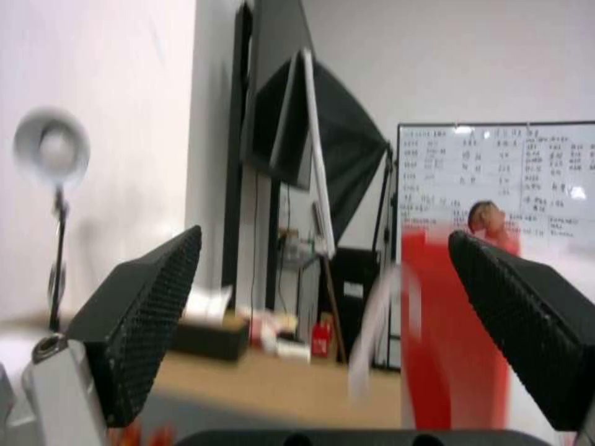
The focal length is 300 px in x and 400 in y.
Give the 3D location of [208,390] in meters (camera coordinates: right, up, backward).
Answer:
(-0.188, -0.261, -0.628)

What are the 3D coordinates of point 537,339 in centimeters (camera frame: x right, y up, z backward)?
(6.2, -2.2, -7.6)

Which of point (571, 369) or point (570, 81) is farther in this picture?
point (570, 81)

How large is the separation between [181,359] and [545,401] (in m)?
0.783

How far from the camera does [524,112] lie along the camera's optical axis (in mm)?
2416

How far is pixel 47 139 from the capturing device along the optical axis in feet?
2.022

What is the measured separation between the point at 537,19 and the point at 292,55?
2438 millimetres

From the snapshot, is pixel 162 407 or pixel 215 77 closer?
pixel 162 407

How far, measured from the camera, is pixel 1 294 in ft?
3.241

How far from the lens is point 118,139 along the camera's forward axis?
2.931 feet

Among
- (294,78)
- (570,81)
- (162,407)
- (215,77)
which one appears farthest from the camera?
(570,81)

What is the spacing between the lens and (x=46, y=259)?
3.129ft

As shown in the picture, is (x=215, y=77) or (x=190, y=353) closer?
(x=190, y=353)

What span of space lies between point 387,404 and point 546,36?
288.7cm

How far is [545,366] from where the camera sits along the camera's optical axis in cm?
7.5

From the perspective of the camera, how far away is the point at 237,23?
0.947 m

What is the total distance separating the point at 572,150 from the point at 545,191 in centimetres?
29.2

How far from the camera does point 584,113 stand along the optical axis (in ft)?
7.579

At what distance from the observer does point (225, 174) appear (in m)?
1.030

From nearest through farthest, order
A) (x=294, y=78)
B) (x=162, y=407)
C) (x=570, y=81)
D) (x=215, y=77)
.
(x=162, y=407) → (x=215, y=77) → (x=294, y=78) → (x=570, y=81)

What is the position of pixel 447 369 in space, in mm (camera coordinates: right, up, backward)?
(112, -81, -221)

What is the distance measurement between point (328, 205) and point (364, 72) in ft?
5.950

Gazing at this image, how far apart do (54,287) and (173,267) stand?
914 millimetres
